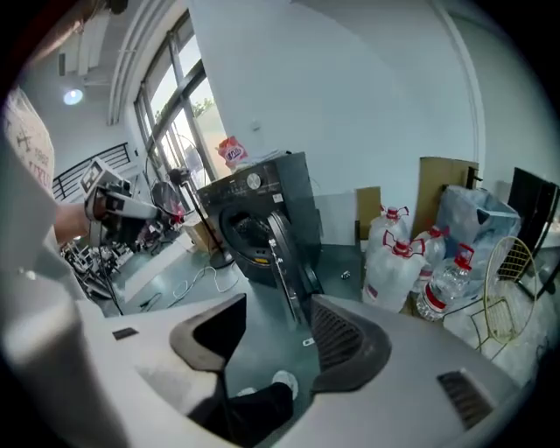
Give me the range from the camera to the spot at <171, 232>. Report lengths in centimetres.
About 280.7 centimetres from the camera.
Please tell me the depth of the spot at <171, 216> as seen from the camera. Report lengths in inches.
I'd estimate 104.1 inches.
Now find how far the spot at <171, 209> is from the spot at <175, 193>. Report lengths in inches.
Somewhere around 16.5 inches.
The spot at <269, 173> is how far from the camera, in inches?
Approximately 19.4 inches.
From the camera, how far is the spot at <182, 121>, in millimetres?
Around 1663 millimetres.
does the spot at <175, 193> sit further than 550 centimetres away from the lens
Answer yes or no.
no
